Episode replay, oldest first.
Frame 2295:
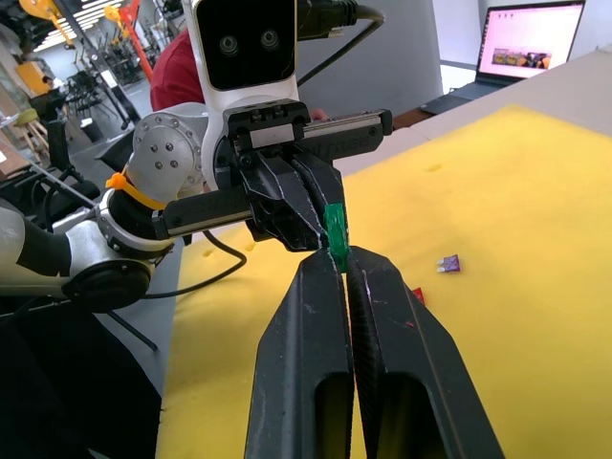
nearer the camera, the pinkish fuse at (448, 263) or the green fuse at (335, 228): the green fuse
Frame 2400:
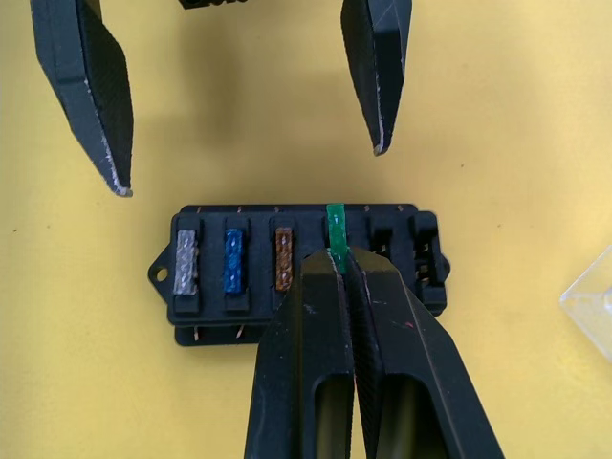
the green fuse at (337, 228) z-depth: 4.1 inches
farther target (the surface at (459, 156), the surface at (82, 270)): the surface at (459, 156)
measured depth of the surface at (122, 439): 4.9 inches
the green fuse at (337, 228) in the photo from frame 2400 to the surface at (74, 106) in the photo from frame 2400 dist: 2.9 inches
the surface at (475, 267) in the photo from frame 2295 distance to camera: 12.6 inches
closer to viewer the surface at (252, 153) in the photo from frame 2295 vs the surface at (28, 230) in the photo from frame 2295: the surface at (252, 153) in the photo from frame 2295
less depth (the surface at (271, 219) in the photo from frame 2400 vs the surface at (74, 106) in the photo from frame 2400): the surface at (74, 106) in the photo from frame 2400
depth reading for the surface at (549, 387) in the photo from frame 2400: 5.6 inches
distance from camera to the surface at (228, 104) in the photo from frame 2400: 6.3 inches
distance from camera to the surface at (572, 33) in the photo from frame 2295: 39.7 inches
